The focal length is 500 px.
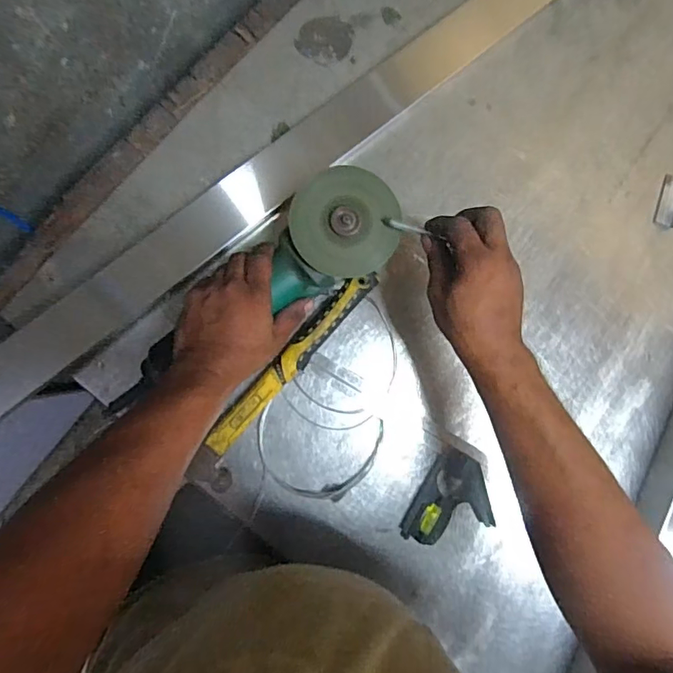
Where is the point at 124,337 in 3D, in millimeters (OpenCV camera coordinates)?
(-222, -1, 548)

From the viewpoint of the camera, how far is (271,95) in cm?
54.4

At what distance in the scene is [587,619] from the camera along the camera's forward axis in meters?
0.342

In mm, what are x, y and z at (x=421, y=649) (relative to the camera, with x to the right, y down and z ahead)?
(55, 195, 328)

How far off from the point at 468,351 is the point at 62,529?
0.969 feet

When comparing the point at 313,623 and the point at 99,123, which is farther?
the point at 99,123

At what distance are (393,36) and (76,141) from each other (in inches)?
14.78

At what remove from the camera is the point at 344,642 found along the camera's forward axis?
0.302 metres

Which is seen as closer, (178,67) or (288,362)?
(288,362)

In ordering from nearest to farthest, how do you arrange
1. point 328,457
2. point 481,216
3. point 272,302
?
1. point 481,216
2. point 272,302
3. point 328,457

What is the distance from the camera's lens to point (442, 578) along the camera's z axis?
1.785ft

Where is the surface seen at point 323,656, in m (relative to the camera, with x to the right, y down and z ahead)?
(-0.005, 0.172, 0.286)

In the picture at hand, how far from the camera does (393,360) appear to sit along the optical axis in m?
0.549

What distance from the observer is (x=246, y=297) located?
1.459 ft

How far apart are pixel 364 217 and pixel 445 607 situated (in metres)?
0.414

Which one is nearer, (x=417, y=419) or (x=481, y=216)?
(x=481, y=216)

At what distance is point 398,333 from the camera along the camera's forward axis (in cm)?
55.0

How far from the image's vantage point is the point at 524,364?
1.293ft

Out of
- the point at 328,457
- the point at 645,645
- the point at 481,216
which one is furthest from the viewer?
the point at 328,457

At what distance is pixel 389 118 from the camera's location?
551 millimetres

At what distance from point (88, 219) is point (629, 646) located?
59.8 cm

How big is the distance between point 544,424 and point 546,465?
30 millimetres
